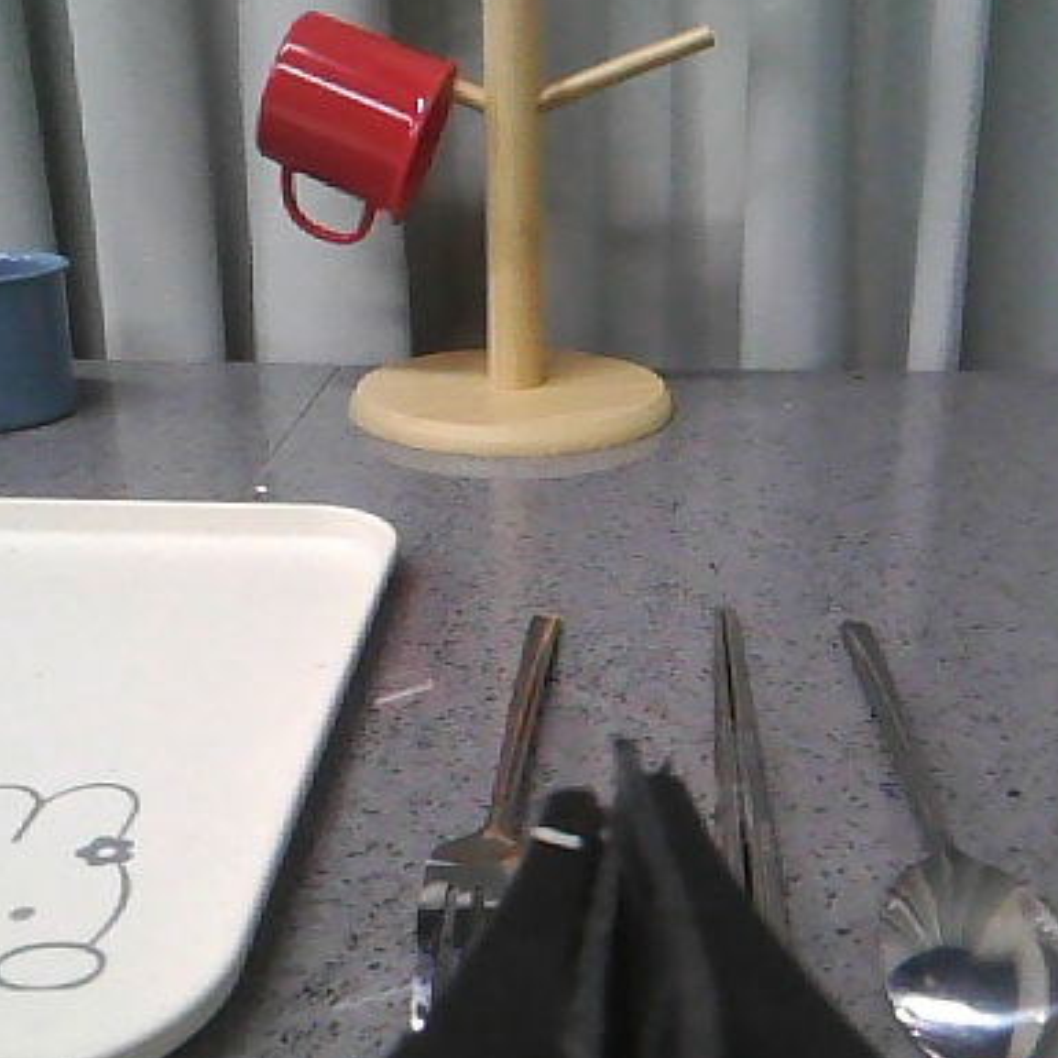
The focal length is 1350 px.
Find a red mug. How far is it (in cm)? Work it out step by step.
Position in the image: (350, 119)
Edge pixels: (263, 103), (430, 166)
Size in the image = √((430 − 263)² + (166 − 103)²) = 178 px
Actual size ≈ 7.0 cm
Distance from the camera = focal length × actual size / size in the image = 1350 × 7.0 / 178 = 53.1 cm
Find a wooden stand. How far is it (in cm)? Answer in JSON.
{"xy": [515, 245], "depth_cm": 61.4}
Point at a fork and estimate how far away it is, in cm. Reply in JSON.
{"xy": [476, 861], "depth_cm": 27.9}
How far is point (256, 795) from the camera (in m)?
0.315
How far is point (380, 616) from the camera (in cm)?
41.6
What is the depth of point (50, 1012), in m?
0.246
